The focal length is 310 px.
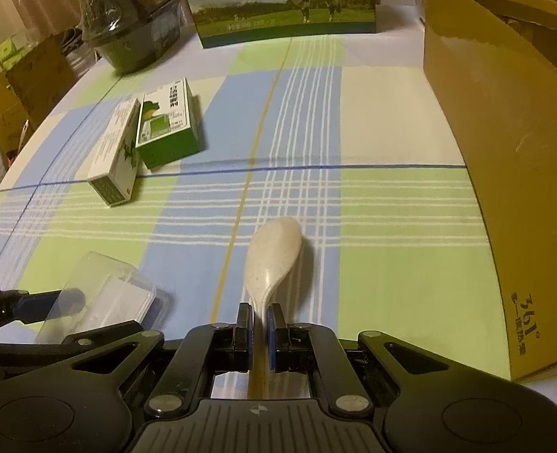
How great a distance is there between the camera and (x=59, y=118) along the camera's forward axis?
0.43 meters

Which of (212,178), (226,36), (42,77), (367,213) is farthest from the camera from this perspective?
(42,77)

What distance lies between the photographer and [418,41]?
379 mm

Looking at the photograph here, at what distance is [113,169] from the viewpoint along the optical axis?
0.818 ft

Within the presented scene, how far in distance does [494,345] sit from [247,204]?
20.2 centimetres

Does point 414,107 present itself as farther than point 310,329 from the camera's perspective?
Yes

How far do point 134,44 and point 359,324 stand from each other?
19.68 inches

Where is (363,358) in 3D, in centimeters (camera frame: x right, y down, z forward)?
(2.4, 3.7, 8.2)

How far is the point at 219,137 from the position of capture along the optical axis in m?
0.30

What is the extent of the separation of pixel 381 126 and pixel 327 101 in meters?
0.07

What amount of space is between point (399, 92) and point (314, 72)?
10.5cm

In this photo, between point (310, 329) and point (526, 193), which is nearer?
point (310, 329)

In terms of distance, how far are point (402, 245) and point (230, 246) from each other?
0.392 ft

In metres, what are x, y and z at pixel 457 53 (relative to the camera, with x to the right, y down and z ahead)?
(0.150, -0.142, 0.204)

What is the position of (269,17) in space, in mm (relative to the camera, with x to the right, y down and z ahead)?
(-8, -310, 402)

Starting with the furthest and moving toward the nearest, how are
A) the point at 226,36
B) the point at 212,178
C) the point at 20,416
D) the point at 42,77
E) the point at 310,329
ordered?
the point at 42,77
the point at 226,36
the point at 212,178
the point at 310,329
the point at 20,416

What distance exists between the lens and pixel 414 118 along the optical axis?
27.7 cm

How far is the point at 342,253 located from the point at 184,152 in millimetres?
178

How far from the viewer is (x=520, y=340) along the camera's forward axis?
0.436 feet

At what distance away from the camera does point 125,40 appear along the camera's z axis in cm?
39.4

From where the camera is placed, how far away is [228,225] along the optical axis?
23.8cm

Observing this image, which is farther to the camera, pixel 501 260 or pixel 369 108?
pixel 369 108

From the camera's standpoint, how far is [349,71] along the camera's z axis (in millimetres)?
340
